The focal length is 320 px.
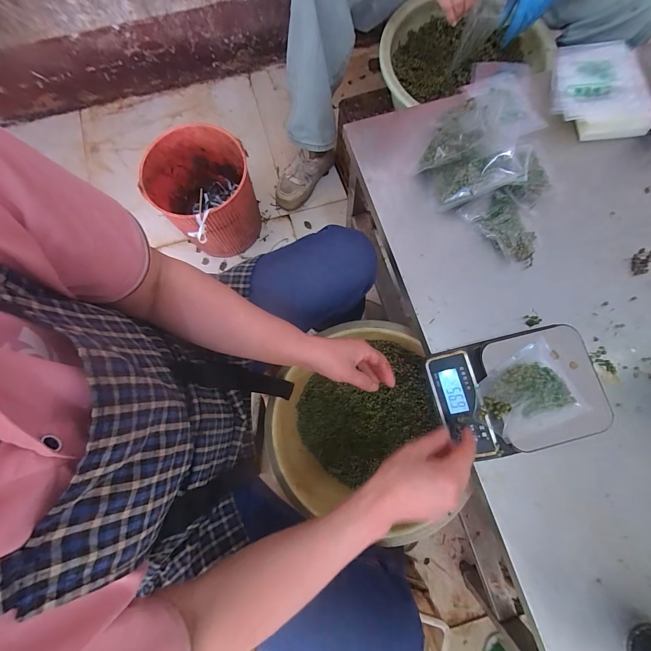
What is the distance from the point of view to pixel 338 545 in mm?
321

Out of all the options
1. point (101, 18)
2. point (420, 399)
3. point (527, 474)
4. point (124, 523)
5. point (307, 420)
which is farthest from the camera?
point (101, 18)

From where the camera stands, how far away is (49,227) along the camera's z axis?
0.222 metres

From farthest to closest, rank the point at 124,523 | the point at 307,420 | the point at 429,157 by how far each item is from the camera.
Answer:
the point at 307,420
the point at 429,157
the point at 124,523

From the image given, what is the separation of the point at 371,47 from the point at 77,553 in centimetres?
162.1

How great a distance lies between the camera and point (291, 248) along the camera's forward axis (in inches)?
19.06

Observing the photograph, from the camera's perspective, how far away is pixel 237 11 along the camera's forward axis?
105.4 centimetres

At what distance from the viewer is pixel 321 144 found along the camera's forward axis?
34.12 inches

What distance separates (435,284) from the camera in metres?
0.511

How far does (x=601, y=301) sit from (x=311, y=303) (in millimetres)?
471

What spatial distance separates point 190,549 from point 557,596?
0.482 metres

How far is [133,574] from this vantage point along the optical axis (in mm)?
241

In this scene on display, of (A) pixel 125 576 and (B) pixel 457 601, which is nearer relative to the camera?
(A) pixel 125 576

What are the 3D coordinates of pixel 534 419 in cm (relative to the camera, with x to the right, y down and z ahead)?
(26.2, 11.8, 39.8)

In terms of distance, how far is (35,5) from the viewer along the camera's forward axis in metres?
0.894

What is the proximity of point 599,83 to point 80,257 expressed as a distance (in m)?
0.829

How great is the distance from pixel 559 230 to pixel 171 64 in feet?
4.424

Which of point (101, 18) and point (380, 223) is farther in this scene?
point (101, 18)

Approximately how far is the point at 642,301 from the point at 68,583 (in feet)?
2.512

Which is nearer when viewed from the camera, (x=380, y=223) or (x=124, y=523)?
(x=124, y=523)

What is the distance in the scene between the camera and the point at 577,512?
17.46 inches

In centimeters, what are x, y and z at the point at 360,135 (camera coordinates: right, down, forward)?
(6.4, -35.0, 58.6)

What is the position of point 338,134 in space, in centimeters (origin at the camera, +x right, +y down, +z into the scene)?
(3.8, -58.5, 97.5)
